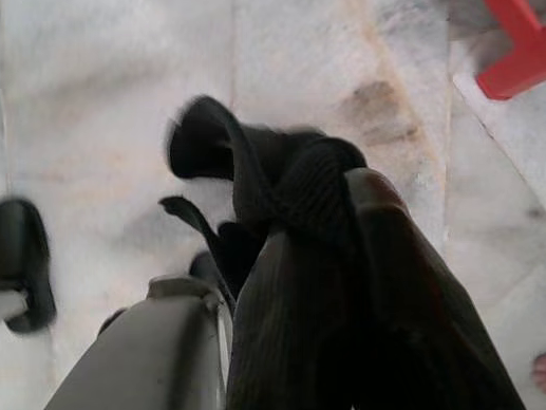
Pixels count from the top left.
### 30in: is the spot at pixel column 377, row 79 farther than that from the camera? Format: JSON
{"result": false}

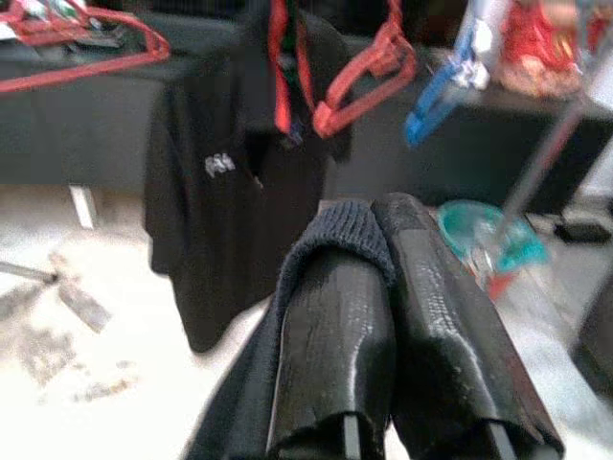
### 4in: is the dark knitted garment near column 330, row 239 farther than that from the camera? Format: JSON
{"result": false}

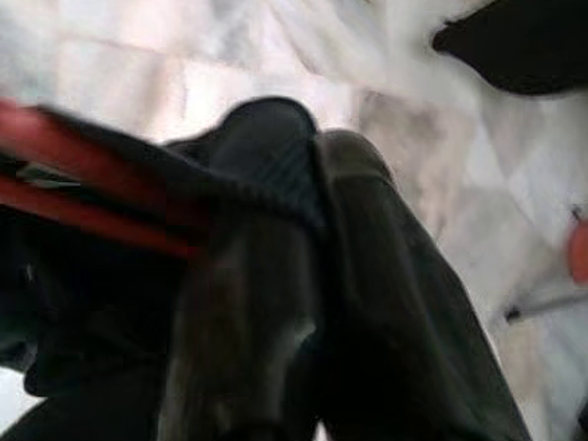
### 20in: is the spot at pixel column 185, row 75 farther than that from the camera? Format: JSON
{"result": true}

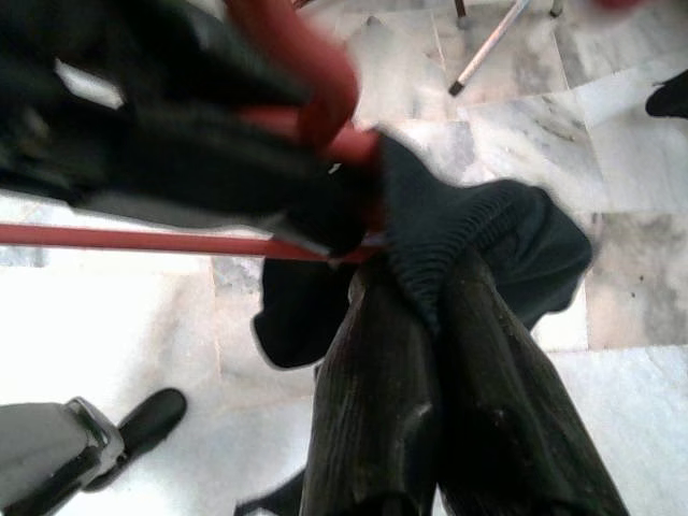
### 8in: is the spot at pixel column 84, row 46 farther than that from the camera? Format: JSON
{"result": false}

